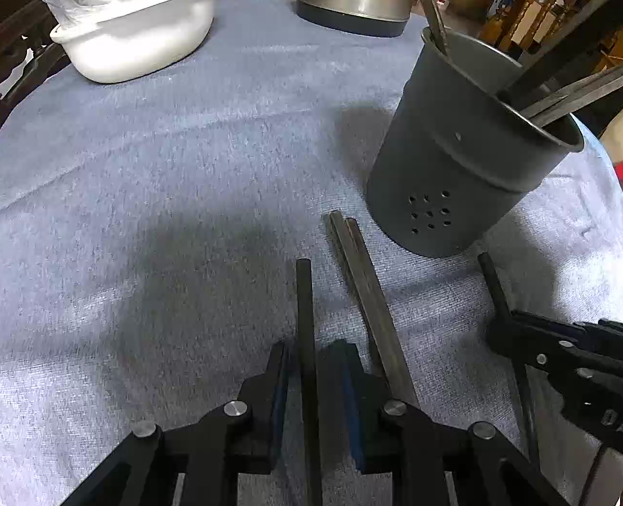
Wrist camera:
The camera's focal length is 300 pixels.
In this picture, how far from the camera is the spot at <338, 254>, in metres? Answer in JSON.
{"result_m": 0.146}
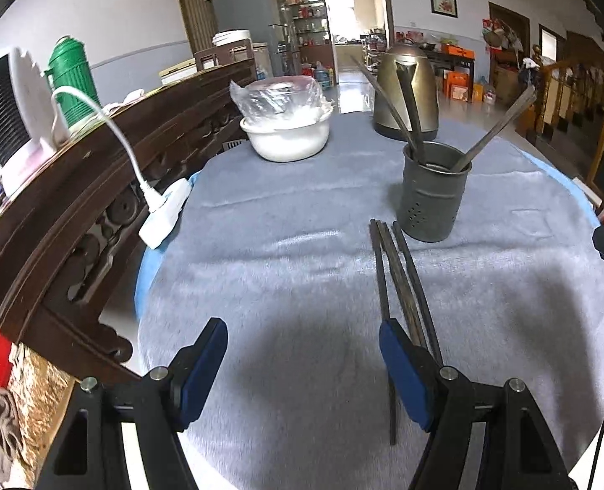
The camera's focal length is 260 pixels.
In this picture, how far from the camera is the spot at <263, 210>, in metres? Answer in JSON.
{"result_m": 0.374}
